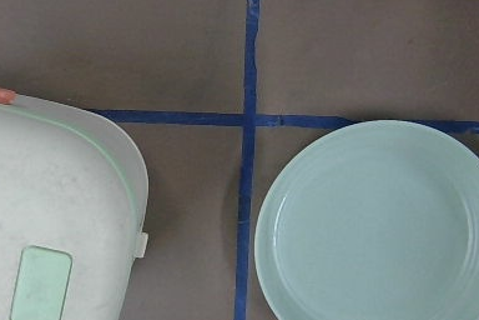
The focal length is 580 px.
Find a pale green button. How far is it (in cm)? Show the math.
Pixel: (40, 290)
Edge pixels: (17, 285), (66, 295)
Span in pixels = √((66 - 17)² + (295 - 285)²) = 50 px
Real span ≈ 2.6 cm
Distance from the camera = focal length · real span / span in pixels = 580 · 2.6 / 50 = 30.2 cm
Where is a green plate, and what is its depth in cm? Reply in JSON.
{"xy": [383, 228], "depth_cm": 47.3}
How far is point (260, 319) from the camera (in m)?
0.493
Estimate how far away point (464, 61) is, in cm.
46.1
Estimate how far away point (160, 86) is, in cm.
46.9
